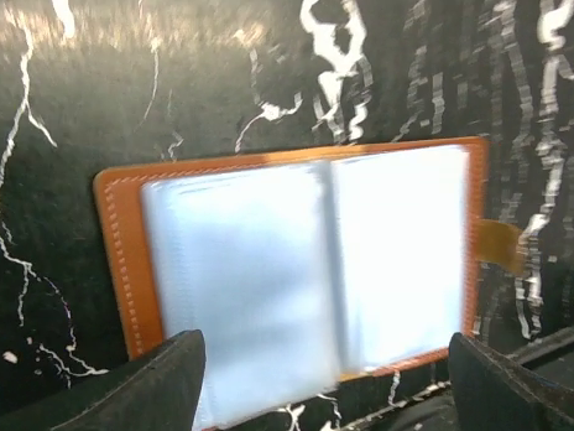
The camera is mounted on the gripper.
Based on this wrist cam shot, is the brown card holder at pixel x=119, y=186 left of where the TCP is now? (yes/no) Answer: yes
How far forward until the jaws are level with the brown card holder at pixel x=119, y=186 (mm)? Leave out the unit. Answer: 42
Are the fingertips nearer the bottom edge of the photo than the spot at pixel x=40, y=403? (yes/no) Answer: no
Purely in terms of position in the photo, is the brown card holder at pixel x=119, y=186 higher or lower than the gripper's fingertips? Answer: higher
